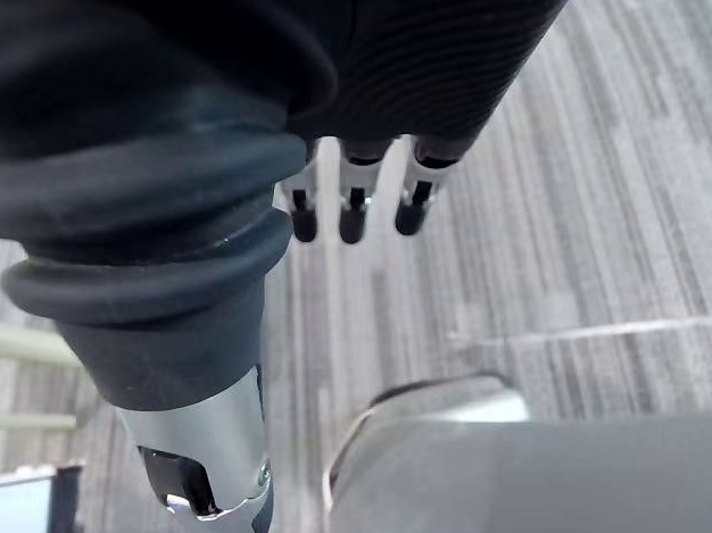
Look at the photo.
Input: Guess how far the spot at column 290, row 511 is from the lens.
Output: 47.1 cm
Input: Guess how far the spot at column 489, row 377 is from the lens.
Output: 45.3 cm
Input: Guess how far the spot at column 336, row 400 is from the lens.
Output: 50.1 cm
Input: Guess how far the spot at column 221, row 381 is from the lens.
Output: 6.7 cm
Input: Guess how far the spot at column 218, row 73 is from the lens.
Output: 4.6 cm
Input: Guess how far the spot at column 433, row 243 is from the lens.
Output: 54.2 cm
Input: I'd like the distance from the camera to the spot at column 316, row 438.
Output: 49.2 cm
